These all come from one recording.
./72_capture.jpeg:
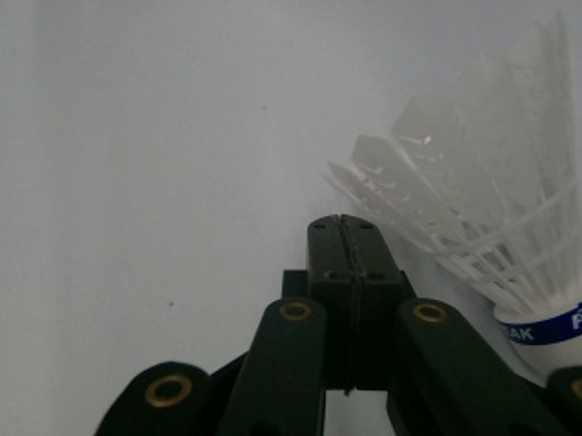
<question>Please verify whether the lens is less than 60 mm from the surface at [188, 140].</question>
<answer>nope</answer>
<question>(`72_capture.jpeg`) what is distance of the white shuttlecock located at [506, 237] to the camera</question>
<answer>Approximately 90 mm.</answer>
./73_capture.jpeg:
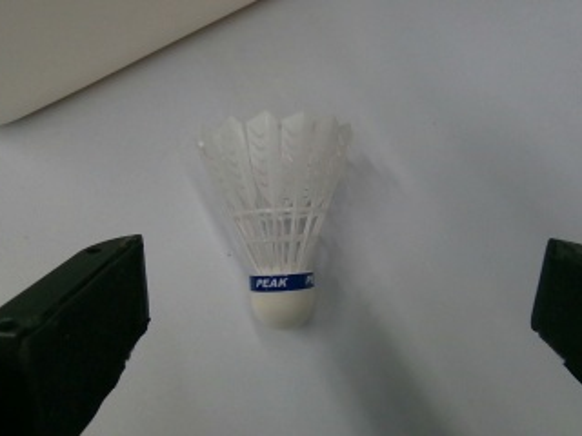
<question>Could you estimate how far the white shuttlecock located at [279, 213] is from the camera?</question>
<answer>Estimated at 145 mm.</answer>
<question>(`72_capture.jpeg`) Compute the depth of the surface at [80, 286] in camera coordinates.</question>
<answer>128 mm, roughly.</answer>
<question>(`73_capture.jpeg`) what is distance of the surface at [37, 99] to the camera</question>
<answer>Roughly 207 mm from the viewpoint.</answer>
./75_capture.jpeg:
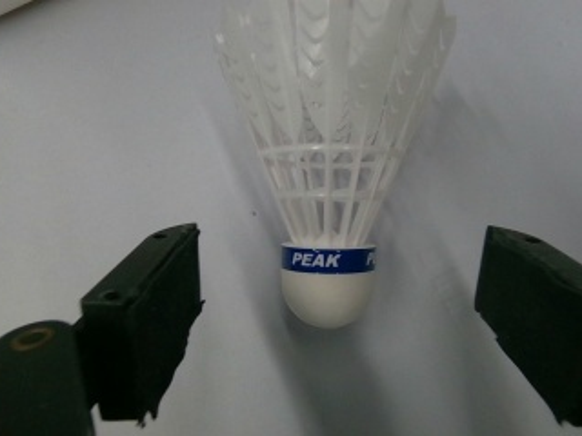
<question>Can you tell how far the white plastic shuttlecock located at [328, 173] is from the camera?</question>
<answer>93 mm.</answer>
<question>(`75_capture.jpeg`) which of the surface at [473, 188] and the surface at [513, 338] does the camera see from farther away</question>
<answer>The surface at [473, 188] is the more distant one.</answer>
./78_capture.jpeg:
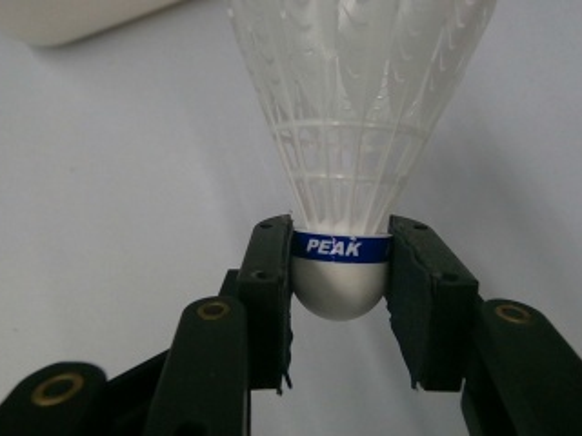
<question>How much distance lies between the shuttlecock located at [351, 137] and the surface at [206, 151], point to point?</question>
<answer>They're about 117 mm apart.</answer>
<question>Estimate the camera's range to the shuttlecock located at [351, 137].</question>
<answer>I'd say 76 mm.</answer>
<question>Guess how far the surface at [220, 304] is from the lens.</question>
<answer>It's 71 mm away.</answer>
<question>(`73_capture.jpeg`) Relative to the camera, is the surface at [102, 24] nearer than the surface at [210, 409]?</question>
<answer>nope</answer>
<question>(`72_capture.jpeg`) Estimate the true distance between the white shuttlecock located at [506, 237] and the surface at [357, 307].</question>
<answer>My estimate is 42 mm.</answer>
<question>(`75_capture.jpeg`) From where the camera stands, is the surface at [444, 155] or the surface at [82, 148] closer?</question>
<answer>Pretty sure it's the surface at [444, 155].</answer>
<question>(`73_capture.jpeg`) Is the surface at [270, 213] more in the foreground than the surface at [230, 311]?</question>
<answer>yep</answer>
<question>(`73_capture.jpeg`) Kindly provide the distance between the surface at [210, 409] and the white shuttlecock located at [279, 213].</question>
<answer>Looks like 86 mm.</answer>
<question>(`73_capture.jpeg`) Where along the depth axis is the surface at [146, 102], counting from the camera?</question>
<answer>Around 217 mm.</answer>
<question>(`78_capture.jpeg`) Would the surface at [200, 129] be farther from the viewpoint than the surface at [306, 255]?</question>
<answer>yep</answer>
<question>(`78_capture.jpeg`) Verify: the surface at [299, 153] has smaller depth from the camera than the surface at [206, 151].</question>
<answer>yep</answer>
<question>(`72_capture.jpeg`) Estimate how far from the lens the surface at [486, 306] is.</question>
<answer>About 94 mm.</answer>
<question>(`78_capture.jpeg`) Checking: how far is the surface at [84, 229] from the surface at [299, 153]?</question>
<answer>~134 mm</answer>
